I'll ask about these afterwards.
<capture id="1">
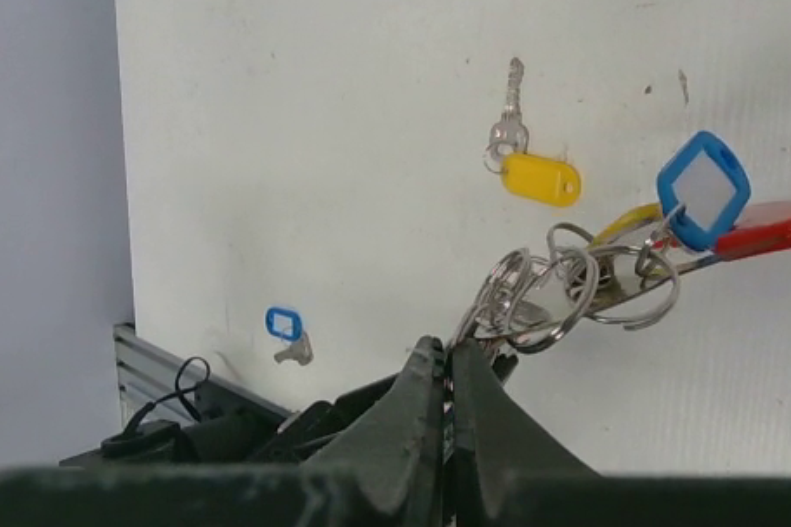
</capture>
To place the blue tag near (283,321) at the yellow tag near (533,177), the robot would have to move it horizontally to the right in the image.
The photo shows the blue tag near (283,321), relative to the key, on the left.
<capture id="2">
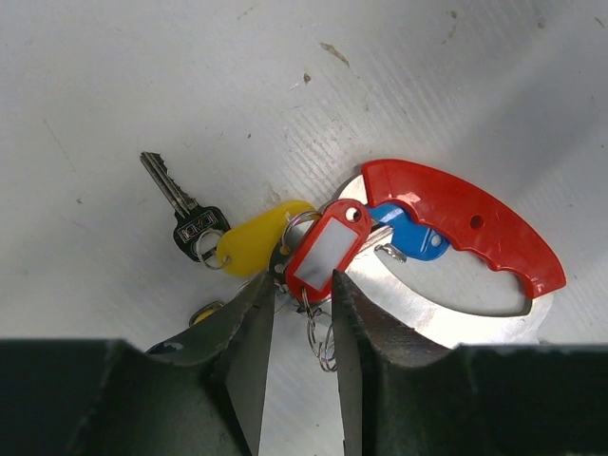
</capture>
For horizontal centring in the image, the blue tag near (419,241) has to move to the left.
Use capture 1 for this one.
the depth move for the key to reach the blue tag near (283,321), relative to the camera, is farther
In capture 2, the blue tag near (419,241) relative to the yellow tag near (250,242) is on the right.
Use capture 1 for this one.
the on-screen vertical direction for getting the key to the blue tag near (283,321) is down
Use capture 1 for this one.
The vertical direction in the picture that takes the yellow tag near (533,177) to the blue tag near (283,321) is down.
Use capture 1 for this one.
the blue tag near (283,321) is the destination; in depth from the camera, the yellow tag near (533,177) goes farther
